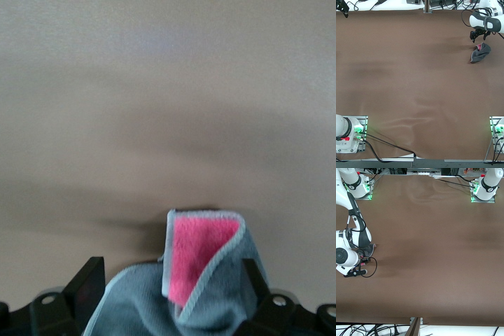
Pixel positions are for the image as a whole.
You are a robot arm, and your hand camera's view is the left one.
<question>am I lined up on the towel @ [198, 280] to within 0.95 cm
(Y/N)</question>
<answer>N.</answer>
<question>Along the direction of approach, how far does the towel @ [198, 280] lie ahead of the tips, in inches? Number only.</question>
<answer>0.7</answer>
